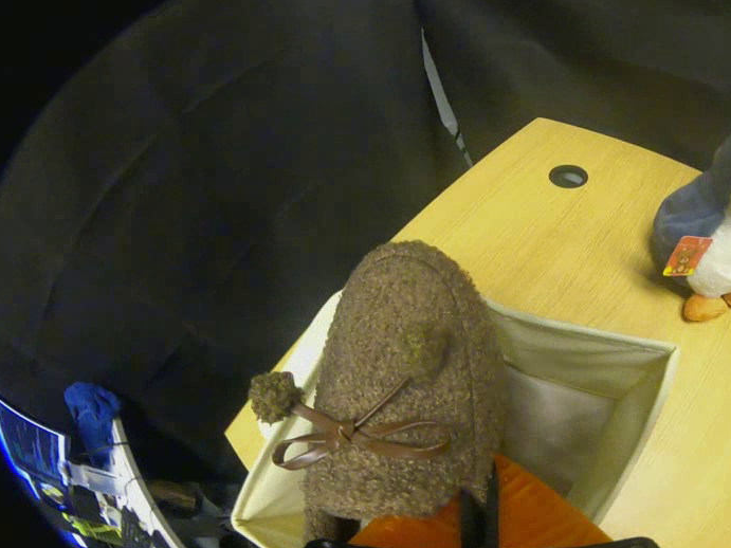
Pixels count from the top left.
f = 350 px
Measured in 3D, the distance from the light wooden table at (x=725, y=492) to the shoe at (x=406, y=386) is 13.4 in.
From the viewpoint of this photo, the shoe at (x=406, y=386) is 4.8 in away.
When the spot at pixel (x=621, y=95) and the light wooden table at (x=725, y=492) are compared by distance to the camera, the closer is the light wooden table at (x=725, y=492).
The range from the camera to the spot at pixel (x=632, y=498) is 6.8 in.
